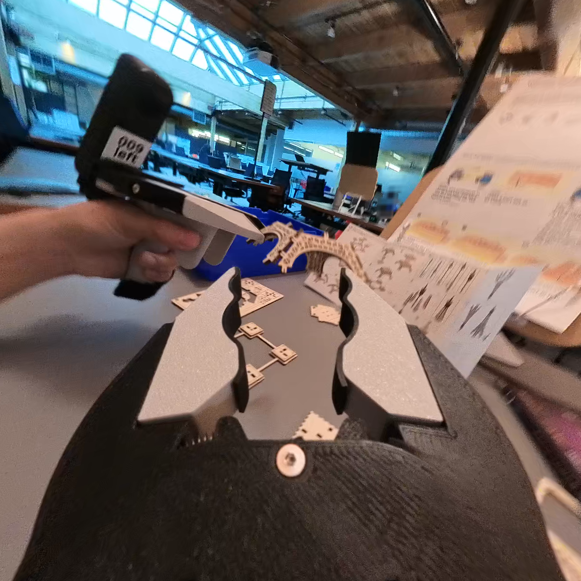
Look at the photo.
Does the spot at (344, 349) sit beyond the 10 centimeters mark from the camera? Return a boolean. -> false
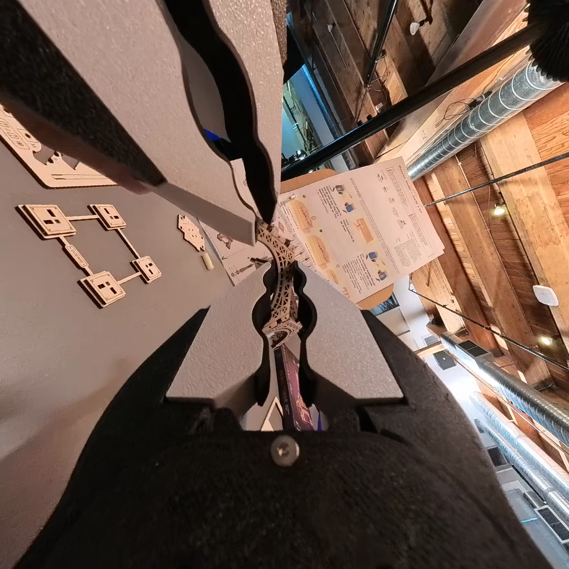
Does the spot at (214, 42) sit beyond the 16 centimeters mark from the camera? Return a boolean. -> false
